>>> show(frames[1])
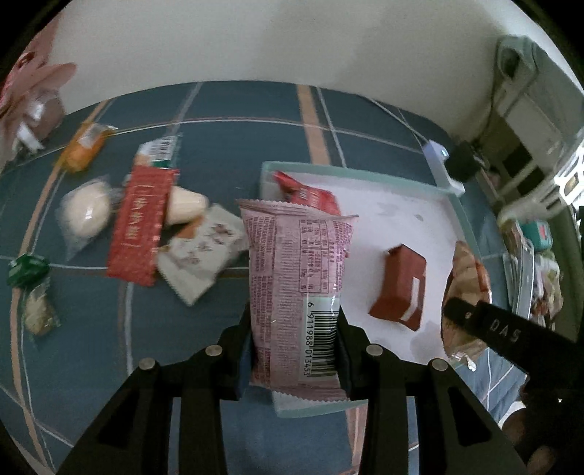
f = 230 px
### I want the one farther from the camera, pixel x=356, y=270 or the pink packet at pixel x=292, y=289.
pixel x=356, y=270

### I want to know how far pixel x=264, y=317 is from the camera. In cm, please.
approx. 8.8cm

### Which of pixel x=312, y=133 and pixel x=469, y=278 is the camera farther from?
pixel x=312, y=133

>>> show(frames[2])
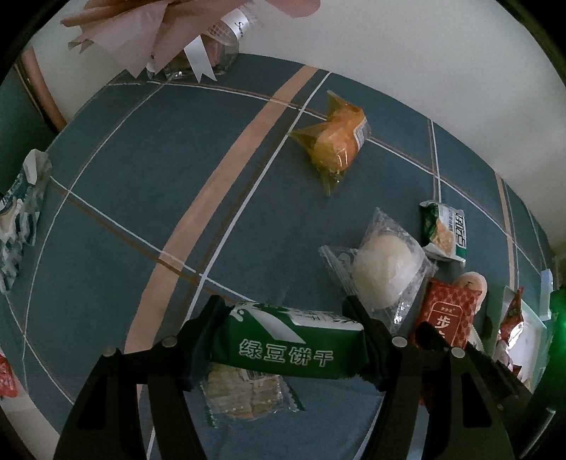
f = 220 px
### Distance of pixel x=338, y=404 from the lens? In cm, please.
approx. 13.9cm

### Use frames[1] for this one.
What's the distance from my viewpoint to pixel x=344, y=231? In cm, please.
approx. 9.7cm

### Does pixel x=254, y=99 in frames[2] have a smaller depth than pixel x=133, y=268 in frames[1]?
no

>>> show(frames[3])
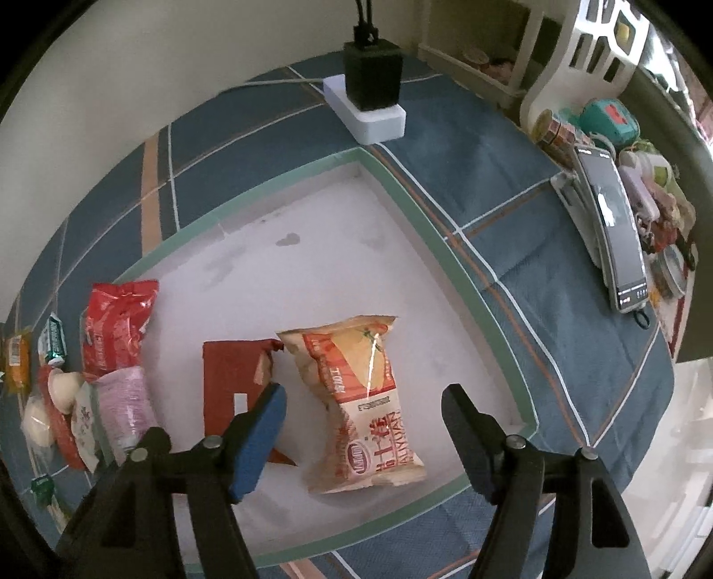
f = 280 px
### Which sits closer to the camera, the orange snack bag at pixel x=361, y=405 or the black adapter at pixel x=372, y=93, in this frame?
the orange snack bag

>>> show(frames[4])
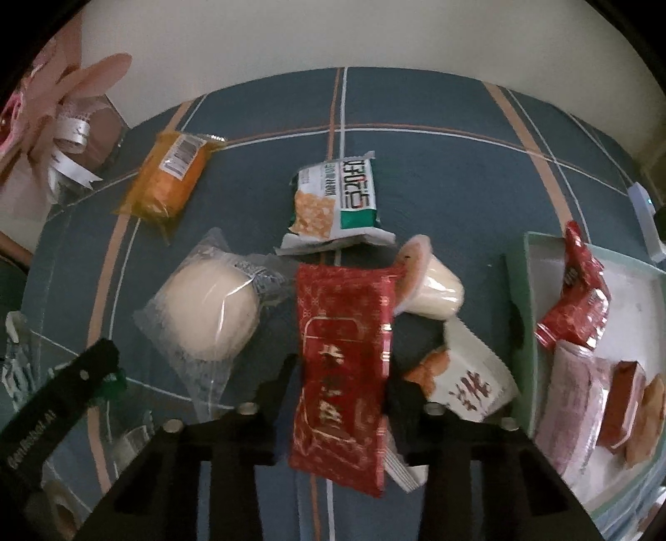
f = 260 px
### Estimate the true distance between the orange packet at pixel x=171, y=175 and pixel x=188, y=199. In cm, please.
approx. 3.5cm

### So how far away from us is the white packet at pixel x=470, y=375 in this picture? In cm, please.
approx. 11.6cm

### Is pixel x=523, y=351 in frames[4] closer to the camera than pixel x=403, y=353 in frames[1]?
yes

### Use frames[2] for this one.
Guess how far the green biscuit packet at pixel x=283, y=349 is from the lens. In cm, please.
approx. 8.0cm

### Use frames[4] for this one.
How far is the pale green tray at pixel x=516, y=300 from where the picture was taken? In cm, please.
approx. 13.3cm

